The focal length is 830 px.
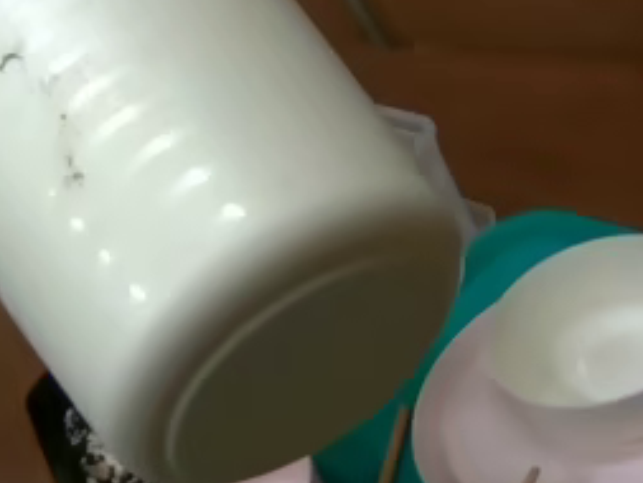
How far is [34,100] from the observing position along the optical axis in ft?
0.396

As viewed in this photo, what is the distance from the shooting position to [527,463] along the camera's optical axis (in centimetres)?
44.7

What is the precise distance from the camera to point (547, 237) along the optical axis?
1.908 feet

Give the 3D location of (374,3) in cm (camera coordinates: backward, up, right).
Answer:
(-98.2, 27.8, 6.0)

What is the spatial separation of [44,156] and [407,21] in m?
0.876

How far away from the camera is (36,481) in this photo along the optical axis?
693 millimetres

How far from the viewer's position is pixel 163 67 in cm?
12.0

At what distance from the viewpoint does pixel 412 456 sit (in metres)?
0.494

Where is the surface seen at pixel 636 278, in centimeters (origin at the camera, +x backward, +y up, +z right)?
(-47.0, -2.0, 17.1)

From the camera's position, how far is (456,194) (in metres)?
0.616

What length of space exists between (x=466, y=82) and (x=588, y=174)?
0.245 metres

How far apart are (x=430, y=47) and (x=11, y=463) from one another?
62.6 cm

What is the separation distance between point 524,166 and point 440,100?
0.192m

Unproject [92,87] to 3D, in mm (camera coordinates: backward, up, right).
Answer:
(-119, 23, -34)

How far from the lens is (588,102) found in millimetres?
694

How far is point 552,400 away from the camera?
1.514ft

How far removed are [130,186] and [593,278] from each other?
0.409m

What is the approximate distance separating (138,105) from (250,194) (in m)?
0.021
